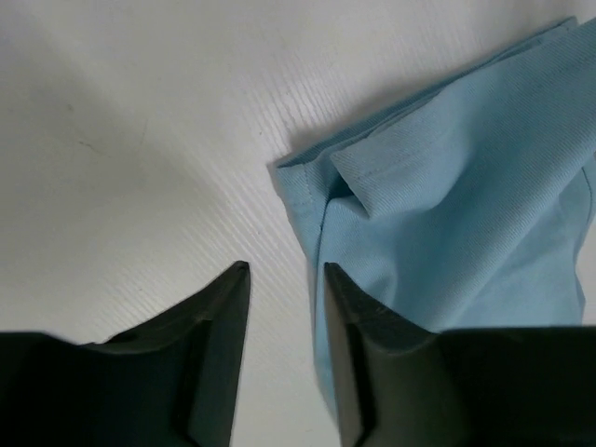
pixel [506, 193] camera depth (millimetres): 212
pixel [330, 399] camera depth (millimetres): 280
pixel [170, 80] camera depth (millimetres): 165
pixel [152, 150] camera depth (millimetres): 173
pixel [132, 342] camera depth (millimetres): 69
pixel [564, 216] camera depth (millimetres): 274
